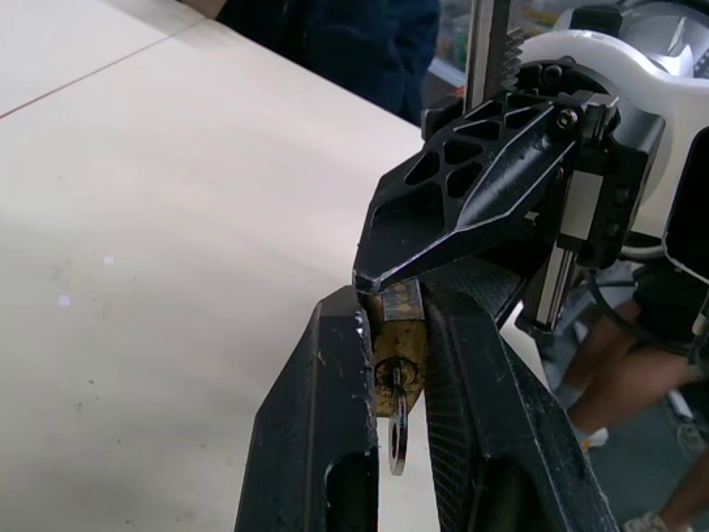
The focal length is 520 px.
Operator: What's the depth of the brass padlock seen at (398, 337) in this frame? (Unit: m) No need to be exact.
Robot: Somewhere near 0.09 m.
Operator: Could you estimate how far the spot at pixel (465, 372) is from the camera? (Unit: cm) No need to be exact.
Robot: Maybe 7 cm.
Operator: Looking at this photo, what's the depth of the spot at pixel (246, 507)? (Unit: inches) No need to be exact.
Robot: Roughly 2 in.
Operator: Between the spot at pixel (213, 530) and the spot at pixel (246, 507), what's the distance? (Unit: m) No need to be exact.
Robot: ~0.13 m
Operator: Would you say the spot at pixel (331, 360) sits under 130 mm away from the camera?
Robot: Yes
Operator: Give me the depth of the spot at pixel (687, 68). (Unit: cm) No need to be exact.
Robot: 18 cm or so.
